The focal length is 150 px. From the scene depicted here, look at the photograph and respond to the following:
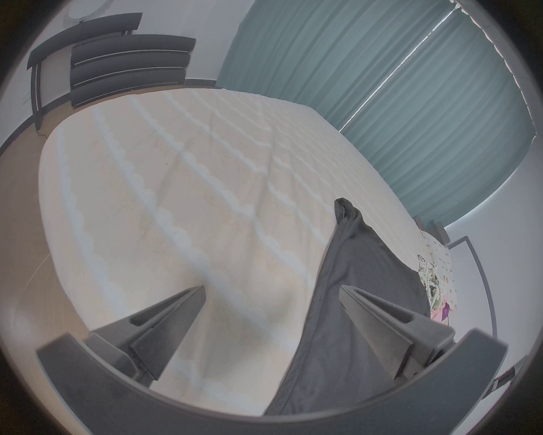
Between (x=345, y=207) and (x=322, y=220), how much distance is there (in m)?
0.074

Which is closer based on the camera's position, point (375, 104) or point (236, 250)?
point (236, 250)

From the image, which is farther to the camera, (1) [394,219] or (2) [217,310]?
(1) [394,219]

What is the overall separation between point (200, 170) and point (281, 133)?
0.283 metres

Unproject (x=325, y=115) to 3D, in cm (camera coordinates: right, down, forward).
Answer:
(55.7, -102.2, 123.8)

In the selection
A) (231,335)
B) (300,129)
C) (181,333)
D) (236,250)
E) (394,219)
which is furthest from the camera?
(394,219)

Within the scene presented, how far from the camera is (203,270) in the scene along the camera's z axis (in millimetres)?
122

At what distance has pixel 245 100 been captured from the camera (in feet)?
1.300

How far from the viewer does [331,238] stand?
23.9 cm

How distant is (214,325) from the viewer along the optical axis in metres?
0.103

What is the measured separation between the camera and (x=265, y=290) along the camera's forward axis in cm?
14.2

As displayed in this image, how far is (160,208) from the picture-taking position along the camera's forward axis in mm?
128

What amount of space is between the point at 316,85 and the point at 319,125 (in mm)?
876

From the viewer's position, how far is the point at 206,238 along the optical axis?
5.48 inches

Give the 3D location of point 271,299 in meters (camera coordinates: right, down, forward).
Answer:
(0.001, 0.085, 0.140)

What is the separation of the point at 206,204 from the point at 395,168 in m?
1.744

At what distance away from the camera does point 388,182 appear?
1274 mm

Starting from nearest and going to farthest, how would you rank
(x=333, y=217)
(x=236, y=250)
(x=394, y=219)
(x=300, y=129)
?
(x=236, y=250) < (x=333, y=217) < (x=300, y=129) < (x=394, y=219)

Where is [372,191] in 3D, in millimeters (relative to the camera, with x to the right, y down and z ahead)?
(442, -111, 555)

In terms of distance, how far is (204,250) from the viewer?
13.2cm

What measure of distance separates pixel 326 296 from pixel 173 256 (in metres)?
0.182

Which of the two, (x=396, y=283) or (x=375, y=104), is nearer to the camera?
(x=396, y=283)

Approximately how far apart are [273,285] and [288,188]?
16.0 centimetres
